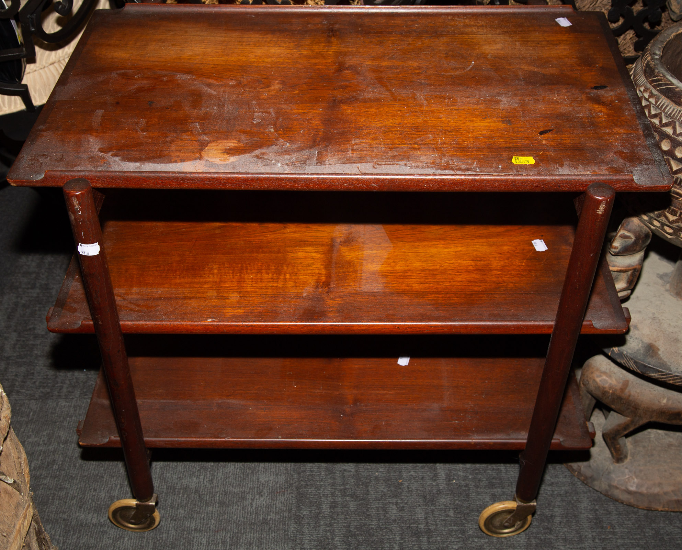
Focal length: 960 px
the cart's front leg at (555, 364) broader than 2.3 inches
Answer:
no
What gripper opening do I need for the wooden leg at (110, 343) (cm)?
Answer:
The wooden leg at (110, 343): about 2.8 centimeters.
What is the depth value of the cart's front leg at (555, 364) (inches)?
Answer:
Somewhere near 49.8 inches.
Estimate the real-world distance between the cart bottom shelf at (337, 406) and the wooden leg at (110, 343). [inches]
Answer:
Roughly 15.3 inches in a straight line.
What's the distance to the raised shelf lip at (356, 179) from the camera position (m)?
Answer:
Somewhere near 1.126 meters.
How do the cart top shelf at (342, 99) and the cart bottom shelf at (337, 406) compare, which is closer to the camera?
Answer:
It's the cart top shelf.
